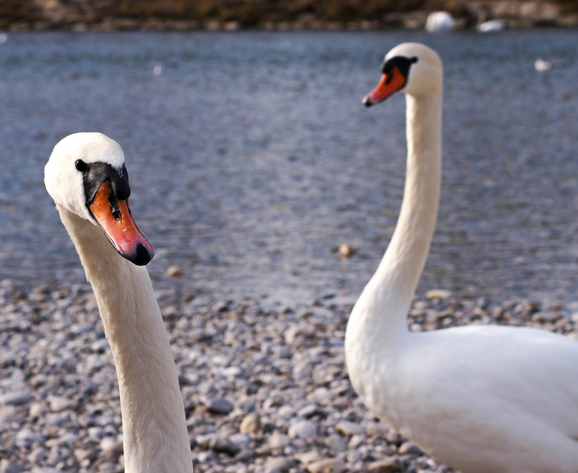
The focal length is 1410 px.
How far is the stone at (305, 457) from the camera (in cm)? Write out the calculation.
Endpoints: (295, 458), (318, 452)
True size ≈ 11.7 cm
Size in the image = sqrt((318 - 295)^2 + (458 - 452)^2) = 24 px
Depth = focal length * true size / size in the image = 1410 * 11.7 / 24 = 687.4 cm
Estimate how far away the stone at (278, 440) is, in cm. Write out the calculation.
Endpoints: (267, 440), (290, 440)
True size ≈ 11.9 cm
Size in the image = 290 - 267 = 23 px
Depth = focal length * true size / size in the image = 1410 * 11.9 / 23 = 729.5 cm
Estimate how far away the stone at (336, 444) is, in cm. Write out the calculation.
Endpoints: (327, 436), (345, 450)
True size ≈ 11.5 cm
Size in the image = sqrt((345 - 327)^2 + (450 - 436)^2) = 23 px
Depth = focal length * true size / size in the image = 1410 * 11.5 / 23 = 705.0 cm
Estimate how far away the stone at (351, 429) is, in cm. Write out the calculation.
Endpoints: (335, 425), (364, 432)
True size ≈ 16.0 cm
Size in the image = sqrt((364 - 335)^2 + (432 - 425)^2) = 30 px
Depth = focal length * true size / size in the image = 1410 * 16.0 / 30 = 752.0 cm
